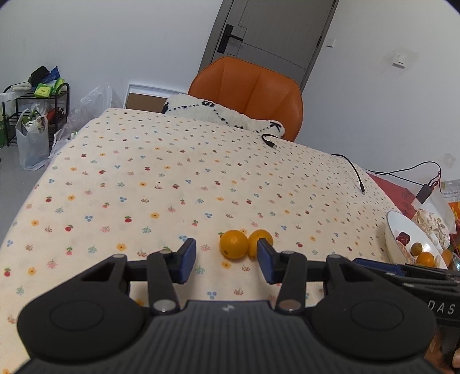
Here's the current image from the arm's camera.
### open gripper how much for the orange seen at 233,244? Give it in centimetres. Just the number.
2.5

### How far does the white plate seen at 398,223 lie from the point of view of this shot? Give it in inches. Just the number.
12.2

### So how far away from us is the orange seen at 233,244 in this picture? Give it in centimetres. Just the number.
17.3

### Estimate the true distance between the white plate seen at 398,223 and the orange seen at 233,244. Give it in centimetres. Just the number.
35.3

